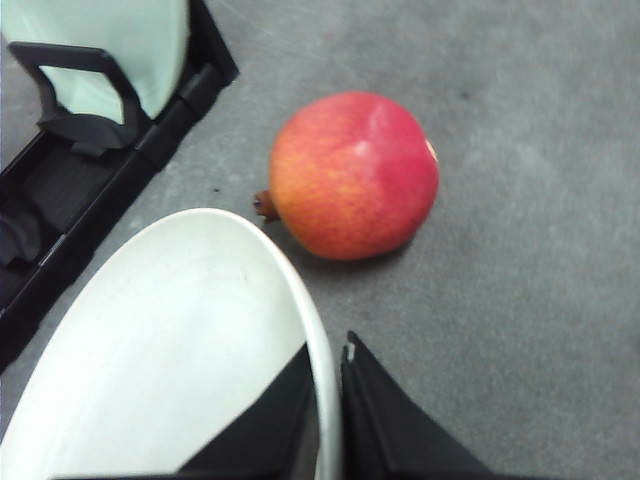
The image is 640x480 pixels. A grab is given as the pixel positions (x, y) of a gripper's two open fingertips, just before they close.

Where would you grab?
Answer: [[265, 214], [448, 149]]

